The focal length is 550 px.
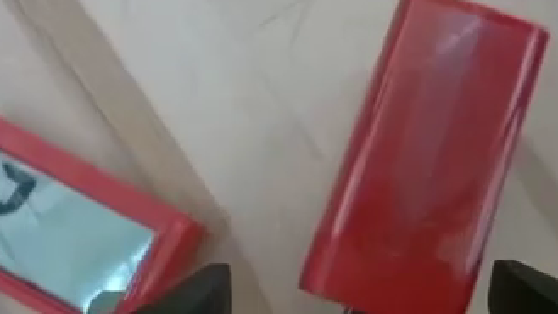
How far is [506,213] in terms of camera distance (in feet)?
0.431

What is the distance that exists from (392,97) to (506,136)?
1.9 centimetres

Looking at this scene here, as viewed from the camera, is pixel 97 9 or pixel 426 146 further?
pixel 97 9

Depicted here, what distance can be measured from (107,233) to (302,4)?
74 millimetres

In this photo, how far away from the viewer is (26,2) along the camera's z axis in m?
0.146

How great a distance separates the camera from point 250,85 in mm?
140

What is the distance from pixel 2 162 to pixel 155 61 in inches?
1.66

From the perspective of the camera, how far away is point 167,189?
0.447 ft

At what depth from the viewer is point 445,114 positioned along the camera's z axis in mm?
85

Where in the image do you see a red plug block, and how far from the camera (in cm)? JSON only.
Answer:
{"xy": [424, 158], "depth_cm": 8.3}

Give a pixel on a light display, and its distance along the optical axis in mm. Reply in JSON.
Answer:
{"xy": [26, 219], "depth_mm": 125}

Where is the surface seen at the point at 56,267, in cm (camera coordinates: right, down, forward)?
(-4.8, 2.4, 12.3)

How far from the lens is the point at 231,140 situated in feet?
0.451

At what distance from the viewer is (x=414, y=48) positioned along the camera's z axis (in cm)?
8.6

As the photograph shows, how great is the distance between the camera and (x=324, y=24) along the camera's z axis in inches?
5.58

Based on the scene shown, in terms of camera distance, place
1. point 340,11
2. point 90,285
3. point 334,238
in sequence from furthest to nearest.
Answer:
point 340,11, point 90,285, point 334,238

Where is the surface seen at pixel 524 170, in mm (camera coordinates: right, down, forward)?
(61, 3, 133)

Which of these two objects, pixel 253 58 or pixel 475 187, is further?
pixel 253 58
